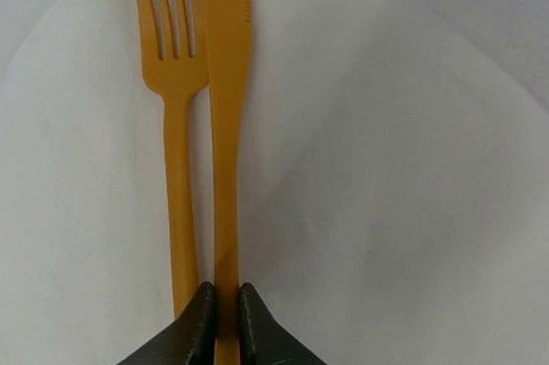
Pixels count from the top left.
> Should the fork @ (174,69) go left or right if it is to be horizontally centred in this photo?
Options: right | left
right
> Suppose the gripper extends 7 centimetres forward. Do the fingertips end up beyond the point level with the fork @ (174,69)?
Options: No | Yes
Yes
